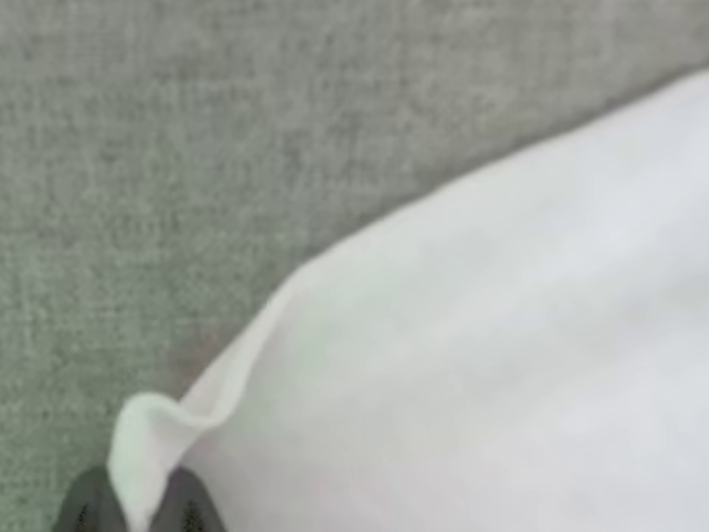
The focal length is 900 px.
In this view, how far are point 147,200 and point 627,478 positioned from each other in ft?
0.191

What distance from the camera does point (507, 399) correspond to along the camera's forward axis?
98 millimetres

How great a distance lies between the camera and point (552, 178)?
0.095 metres

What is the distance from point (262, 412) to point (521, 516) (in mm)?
30

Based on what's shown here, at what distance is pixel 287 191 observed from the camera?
0.304 ft

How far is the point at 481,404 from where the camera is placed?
9.7 cm

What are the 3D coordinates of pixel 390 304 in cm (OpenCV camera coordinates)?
(0.3, 0.4, 9.3)

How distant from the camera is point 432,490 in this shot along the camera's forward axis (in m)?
0.097

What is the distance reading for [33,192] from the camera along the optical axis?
8.9 centimetres

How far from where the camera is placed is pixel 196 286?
9.2 cm

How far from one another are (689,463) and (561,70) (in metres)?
0.043

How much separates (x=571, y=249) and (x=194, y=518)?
0.046m

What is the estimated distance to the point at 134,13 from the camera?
0.295 ft

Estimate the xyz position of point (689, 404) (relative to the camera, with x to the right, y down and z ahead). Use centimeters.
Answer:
(3.4, 1.5, 10.2)

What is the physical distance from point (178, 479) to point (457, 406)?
30 millimetres

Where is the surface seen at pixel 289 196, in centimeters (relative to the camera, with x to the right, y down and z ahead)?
(-0.7, -0.7, 9.3)

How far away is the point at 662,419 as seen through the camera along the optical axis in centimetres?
10.2
